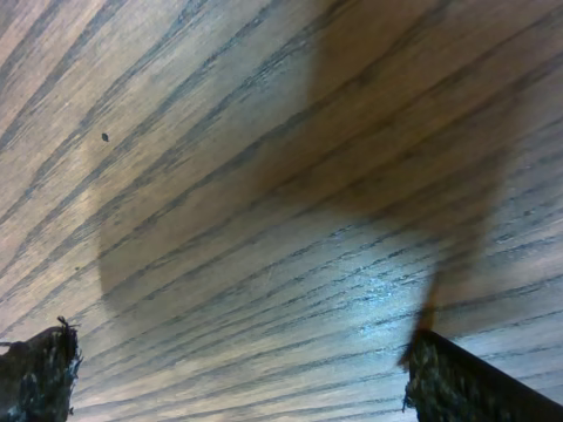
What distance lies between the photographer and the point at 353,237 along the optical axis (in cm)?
8.8

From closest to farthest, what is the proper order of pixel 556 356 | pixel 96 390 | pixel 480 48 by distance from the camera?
1. pixel 480 48
2. pixel 556 356
3. pixel 96 390

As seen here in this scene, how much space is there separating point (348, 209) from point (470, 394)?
0.043 meters

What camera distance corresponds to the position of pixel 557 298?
88mm

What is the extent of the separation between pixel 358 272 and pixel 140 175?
57 mm

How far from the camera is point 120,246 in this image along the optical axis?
0.326ft

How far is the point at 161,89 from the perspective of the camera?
79mm

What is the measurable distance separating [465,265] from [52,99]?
10.1 centimetres

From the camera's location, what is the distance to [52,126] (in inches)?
3.39

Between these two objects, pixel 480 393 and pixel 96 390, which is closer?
pixel 480 393

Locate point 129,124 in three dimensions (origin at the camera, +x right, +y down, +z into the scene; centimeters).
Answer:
(-3.4, -2.0, 8.3)

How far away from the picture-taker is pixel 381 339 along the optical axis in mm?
101

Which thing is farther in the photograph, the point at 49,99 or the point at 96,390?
the point at 96,390

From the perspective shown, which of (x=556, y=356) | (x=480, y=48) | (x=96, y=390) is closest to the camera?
(x=480, y=48)

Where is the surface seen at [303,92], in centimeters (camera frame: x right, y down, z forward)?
(0.4, -2.3, 7.5)

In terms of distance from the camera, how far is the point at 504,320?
0.304ft

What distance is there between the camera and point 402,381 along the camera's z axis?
4.18 inches

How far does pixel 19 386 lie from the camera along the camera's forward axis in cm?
6.7

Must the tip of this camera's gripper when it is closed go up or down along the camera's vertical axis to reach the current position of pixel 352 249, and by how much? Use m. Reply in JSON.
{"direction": "up", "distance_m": 0.026}

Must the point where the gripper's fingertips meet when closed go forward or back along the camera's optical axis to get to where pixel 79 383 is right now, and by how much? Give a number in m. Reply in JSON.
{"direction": "forward", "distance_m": 0.036}

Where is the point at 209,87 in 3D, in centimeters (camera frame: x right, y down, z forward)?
(-1.5, -2.6, 7.7)

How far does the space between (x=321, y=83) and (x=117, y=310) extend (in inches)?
3.41

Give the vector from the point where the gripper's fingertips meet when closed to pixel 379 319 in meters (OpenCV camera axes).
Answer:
(0.033, -0.007, 0.003)

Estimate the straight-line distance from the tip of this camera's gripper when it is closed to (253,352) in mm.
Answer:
16

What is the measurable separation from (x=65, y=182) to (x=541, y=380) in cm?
12.9

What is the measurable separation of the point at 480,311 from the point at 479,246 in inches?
0.70

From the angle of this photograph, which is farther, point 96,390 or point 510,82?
point 96,390
